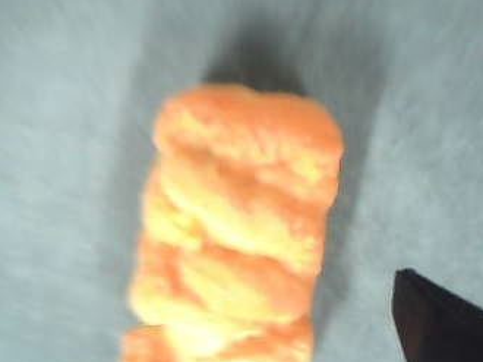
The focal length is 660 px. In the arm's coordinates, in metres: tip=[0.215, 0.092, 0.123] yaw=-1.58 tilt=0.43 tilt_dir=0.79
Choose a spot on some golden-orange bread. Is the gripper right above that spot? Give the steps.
Golden-orange bread: at (233, 263)
Spot straight below the gripper: (221, 224)
Gap right in the image ≈ 0.003 m
Gap up in the image ≈ -0.011 m
Image right, in the arm's axes = (cos(yaw), sin(yaw)) = (cos(-1.58), sin(-1.58)) = (-0.009, -1.000)
Image up, in the arm's axes = (-sin(yaw), cos(yaw)) = (1.000, -0.009)
Move = gap right * image right + gap up * image up = 0.003 * (-0.009, -1.000) + (-0.011) * (1.000, -0.009) = (-0.011, -0.003) m
Goal = tip + move = (0.215, 0.092) + (-0.011, -0.003) = (0.204, 0.089) m
Distance to move = sqrt((-0.011)^2 + (-0.003)^2) = 0.011 m
Lined up (within 0.02 m)? 0.011 < 0.02, so yes
